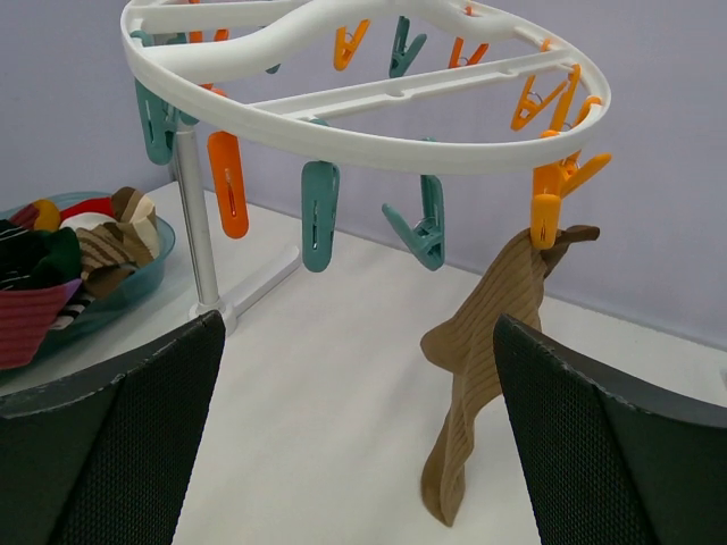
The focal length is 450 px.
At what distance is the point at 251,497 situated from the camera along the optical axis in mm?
387

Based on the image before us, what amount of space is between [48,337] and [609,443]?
1.913 ft

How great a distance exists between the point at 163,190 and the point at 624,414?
3.135 feet

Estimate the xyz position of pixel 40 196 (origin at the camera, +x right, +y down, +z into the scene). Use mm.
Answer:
(-546, -126, 740)

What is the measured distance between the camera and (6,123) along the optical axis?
0.667 meters

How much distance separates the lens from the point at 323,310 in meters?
0.598

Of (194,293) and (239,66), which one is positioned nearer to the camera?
(239,66)

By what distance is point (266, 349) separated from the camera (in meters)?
0.536

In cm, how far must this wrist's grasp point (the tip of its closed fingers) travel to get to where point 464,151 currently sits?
10.8

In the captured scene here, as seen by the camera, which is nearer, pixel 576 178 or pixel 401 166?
pixel 401 166

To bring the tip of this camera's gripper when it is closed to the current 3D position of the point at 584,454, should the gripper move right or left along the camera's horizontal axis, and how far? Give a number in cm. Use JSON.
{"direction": "right", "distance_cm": 4.7}

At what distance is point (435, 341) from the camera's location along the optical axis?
31.1 centimetres

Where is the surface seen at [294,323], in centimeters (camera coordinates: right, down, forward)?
(-9.1, 6.6, 57.7)

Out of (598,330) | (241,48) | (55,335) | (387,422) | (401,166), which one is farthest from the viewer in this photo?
(598,330)

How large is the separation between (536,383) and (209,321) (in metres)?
0.096

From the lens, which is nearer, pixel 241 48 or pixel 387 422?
pixel 241 48

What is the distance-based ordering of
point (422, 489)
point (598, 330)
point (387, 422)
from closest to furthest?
point (422, 489) < point (387, 422) < point (598, 330)

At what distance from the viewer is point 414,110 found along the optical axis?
0.644m

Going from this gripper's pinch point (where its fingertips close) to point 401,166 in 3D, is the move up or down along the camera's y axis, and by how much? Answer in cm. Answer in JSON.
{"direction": "up", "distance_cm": 6.7}

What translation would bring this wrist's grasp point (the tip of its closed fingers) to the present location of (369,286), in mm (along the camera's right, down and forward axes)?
(9, 3, 496)

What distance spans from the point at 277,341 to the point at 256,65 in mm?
352

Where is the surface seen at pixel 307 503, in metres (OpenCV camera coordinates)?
(-0.050, 0.201, 0.383)

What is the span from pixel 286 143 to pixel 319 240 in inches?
2.08

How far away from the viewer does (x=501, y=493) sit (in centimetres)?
39.7

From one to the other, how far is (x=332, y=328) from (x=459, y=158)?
390 mm

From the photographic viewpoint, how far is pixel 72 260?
1.559ft

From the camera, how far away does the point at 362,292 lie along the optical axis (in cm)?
63.5
